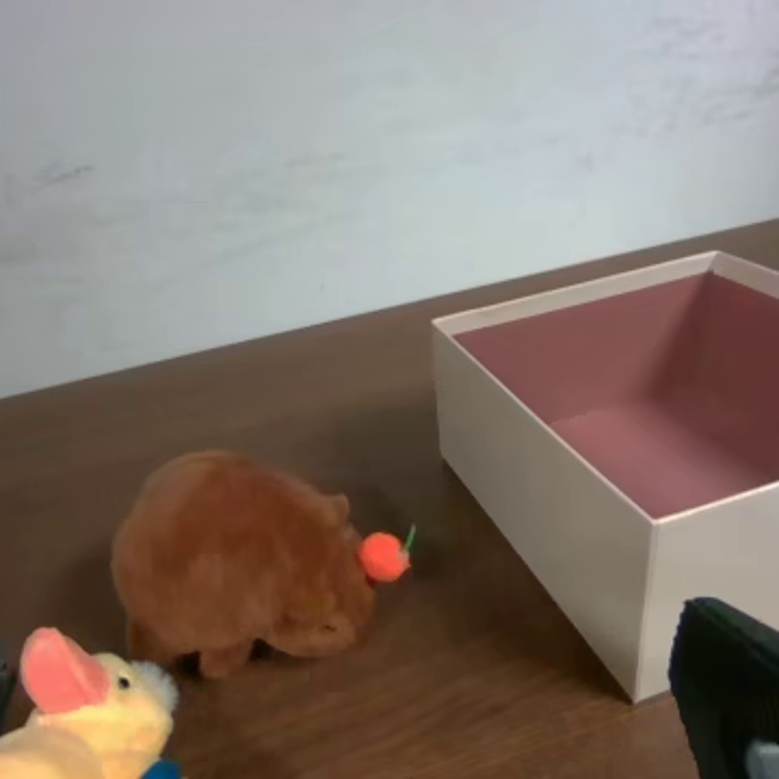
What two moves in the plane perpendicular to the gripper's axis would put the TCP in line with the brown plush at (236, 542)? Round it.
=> 4 cm to the left, 11 cm down
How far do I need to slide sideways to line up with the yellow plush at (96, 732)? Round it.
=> 9 cm to the left
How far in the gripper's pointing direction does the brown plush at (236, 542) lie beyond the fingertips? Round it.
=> 16 cm
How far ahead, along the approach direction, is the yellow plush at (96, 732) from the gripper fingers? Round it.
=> 9 cm
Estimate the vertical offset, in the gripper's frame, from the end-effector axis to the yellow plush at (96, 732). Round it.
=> 14 cm down
